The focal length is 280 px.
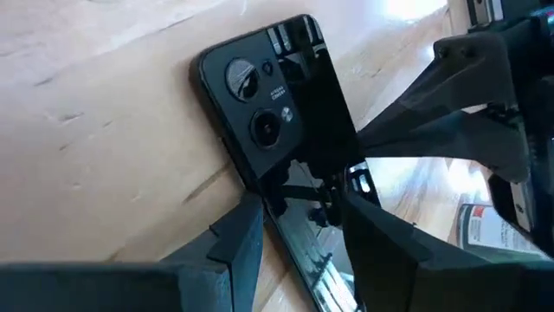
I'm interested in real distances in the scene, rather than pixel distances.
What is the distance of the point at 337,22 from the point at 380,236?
0.120 metres

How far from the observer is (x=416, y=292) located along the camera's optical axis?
0.192 ft

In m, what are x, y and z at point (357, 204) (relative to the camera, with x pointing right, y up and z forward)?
(0.026, -0.015, 0.091)

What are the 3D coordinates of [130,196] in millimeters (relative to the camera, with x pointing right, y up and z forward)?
(-42, -11, 79)

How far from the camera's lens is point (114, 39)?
0.077 metres

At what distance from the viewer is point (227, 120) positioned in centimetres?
9.3

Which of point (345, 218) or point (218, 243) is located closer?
point (218, 243)

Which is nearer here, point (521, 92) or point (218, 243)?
point (218, 243)

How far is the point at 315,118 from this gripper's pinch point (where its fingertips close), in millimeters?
38

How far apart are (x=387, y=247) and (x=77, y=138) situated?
0.274 ft

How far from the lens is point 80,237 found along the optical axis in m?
0.072

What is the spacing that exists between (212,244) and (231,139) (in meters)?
0.041

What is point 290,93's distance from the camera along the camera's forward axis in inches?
4.40

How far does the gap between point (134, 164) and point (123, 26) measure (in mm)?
39

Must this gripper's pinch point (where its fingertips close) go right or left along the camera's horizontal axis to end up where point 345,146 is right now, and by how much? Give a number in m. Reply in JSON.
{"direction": "right", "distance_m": 0.022}

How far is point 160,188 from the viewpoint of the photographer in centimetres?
8.4

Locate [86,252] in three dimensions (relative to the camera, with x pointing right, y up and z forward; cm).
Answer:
(-5.0, -2.5, 7.3)

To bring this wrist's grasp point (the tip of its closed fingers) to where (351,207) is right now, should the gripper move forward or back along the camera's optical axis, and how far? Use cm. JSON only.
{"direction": "back", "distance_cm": 1.8}

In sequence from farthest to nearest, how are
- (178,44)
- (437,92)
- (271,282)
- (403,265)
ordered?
(437,92) > (271,282) > (178,44) > (403,265)

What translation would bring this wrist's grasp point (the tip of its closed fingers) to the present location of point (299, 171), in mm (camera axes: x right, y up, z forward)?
(-2, 14, 5)

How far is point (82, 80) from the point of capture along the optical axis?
72mm

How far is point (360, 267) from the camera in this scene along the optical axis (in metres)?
0.087

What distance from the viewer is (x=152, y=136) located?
82 millimetres

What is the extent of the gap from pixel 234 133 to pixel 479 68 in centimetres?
11.4

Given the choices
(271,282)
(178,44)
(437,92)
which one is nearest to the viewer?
(178,44)

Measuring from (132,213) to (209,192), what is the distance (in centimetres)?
2.4

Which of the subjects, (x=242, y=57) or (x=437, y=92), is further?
(x=437, y=92)
